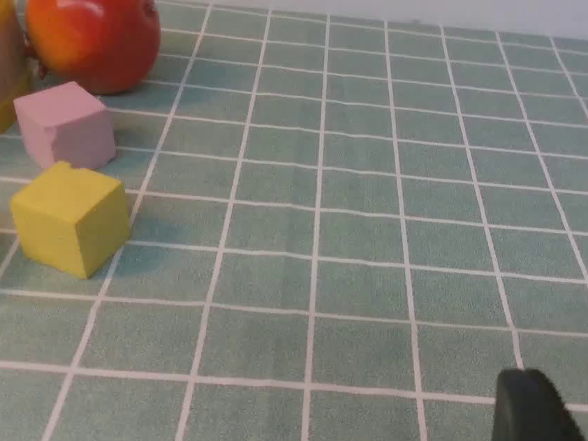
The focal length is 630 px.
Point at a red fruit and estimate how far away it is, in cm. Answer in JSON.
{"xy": [94, 37], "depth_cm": 36.8}
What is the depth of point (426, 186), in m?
0.378
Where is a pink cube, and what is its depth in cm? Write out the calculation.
Location: (63, 116)
Endpoints: (24, 143), (109, 117)
Apparent span = √((109 - 24)² + (143 - 117)²) = 89 px
Actual span ≈ 5.0 cm
Depth = focal length × actual span / apparent span = 630 × 5.0 / 89 = 35.4 cm
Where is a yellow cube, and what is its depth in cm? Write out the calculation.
Location: (70, 207)
Endpoints: (53, 266), (87, 169)
Apparent span = √((87 - 53)² + (266 - 169)²) = 103 px
Actual span ≈ 4.8 cm
Depth = focal length × actual span / apparent span = 630 × 4.8 / 103 = 29.4 cm
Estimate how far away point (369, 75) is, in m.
0.471
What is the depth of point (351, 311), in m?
0.300
